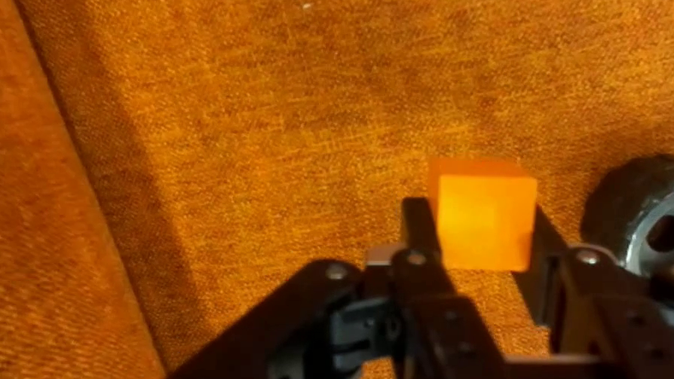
Question: Estimate the distance that separates the point at (608, 293) and the point at (398, 192). Use centimeters. No need to be exact. Leave out the unit.
Answer: 11

Question: Find an orange couch. Give the pixel, then the depth in centimeters.
Answer: (305, 69), 20 centimeters

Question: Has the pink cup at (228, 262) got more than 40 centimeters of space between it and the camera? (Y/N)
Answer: Not in this picture

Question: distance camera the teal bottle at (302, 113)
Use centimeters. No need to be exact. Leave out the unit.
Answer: Not in this picture

